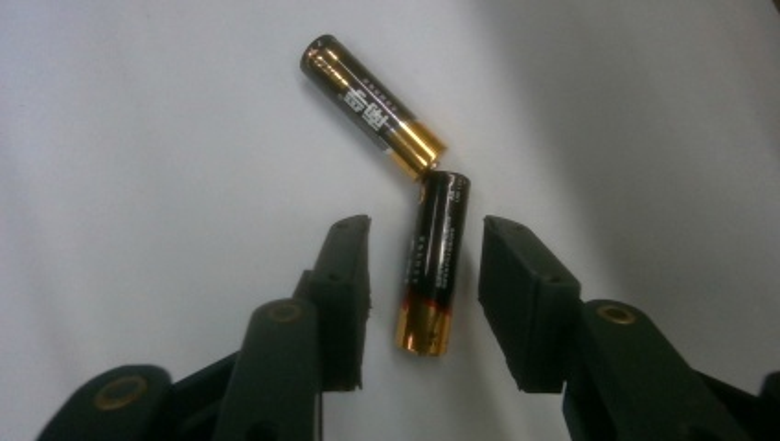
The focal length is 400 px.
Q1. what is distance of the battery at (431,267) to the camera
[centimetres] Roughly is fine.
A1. 10 cm

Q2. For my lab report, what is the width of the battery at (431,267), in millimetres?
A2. 13 mm

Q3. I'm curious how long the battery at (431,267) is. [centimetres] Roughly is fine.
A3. 5 cm

